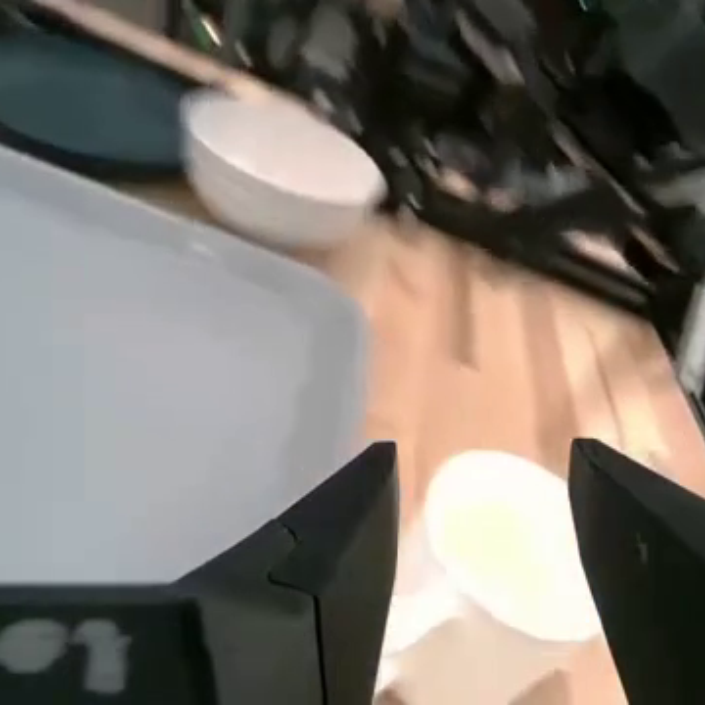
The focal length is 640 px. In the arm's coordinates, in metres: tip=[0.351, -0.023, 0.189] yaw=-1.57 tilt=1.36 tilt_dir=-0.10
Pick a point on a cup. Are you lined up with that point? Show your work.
Cup: pixel (498, 549)
Where the gripper would land if it went straight down: below the image
Error right in the image ~ 0.065 m
Error up in the image ~ 0.086 m
Image right, in the arm's axes = (cos(yaw), sin(yaw)) = (cos(-1.57), sin(-1.57)) = (0.001, -1.000)
Image up, in the arm's axes = (-sin(yaw), cos(yaw)) = (1.000, 0.001)
Move = error right * image right + error up * image up = 0.065 * (0.001, -1.000) + 0.086 * (1.000, 0.001) = (0.086, -0.065) m
Target = tip + move = (0.351, -0.023) + (0.086, -0.065) = (0.437, -0.088) m
Length of the move = sqrt(0.086**2 + (-0.065)**2) = 0.108 m
Lined up (within 0.02 m)? 0.108 >= 0.02, so no
